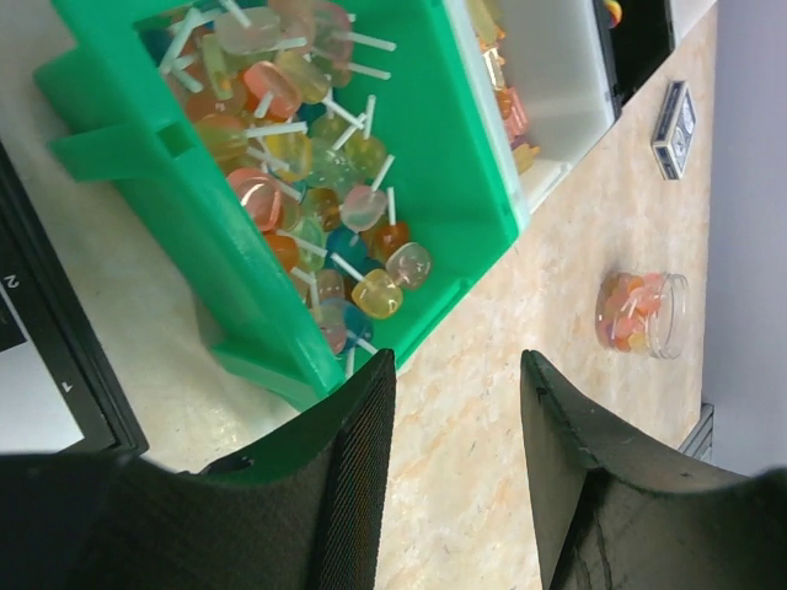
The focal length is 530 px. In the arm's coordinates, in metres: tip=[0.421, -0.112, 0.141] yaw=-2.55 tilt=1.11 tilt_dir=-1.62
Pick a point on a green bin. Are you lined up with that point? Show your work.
Green bin: pixel (133, 146)
Going straight down, the gripper lands at: (238, 327)
Offset right in the picture: about -0.062 m
Offset up in the picture: about 0.058 m
Picture right, in the arm's axes = (cos(yaw), sin(yaw)) = (cos(-2.55), sin(-2.55)) = (-0.830, -0.558)
Picture up, in the arm's axes = (-sin(yaw), cos(yaw)) = (0.558, -0.830)
Move = offset right * picture right + offset up * picture up = -0.062 * (-0.830, -0.558) + 0.058 * (0.558, -0.830) = (0.084, -0.014) m
Target = tip + move = (0.421, -0.112) + (0.084, -0.014) = (0.505, -0.126) m
Distance to move = sqrt(0.084^2 + (-0.014)^2) = 0.085 m
Lined up (within 0.02 m)? 0.085 >= 0.02, so no
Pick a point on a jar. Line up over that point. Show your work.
Jar: pixel (640, 306)
Going straight down, the gripper lands at: (238, 327)
Offset right in the picture: about 0.378 m
Offset up in the picture: about -0.014 m (measured parallel to the ground, though from here the point appears above the landing spot)
Picture right, in the arm's axes = (cos(yaw), sin(yaw)) = (cos(-2.55), sin(-2.55)) = (-0.830, -0.558)
Picture up, in the arm's axes = (-sin(yaw), cos(yaw)) = (0.558, -0.830)
Move = offset right * picture right + offset up * picture up = 0.378 * (-0.830, -0.558) + (-0.014) * (0.558, -0.830) = (-0.322, -0.199) m
Target = tip + move = (0.421, -0.112) + (-0.322, -0.199) = (0.099, -0.311) m
Distance to move = sqrt((-0.322)^2 + (-0.199)^2) = 0.379 m
Already lined up (within 0.02 m)? 0.379 >= 0.02, so no
